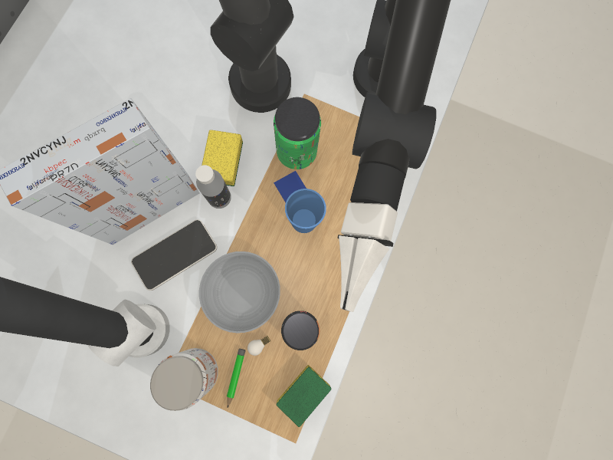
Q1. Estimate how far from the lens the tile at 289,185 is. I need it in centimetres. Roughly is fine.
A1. 85 cm.

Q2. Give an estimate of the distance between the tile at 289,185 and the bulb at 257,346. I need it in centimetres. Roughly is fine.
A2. 33 cm.

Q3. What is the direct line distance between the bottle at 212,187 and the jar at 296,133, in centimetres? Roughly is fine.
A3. 18 cm.

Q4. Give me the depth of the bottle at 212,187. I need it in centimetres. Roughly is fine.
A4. 73 cm.

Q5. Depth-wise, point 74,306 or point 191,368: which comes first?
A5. Point 74,306.

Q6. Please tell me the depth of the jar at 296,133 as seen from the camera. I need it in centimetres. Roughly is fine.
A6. 72 cm.

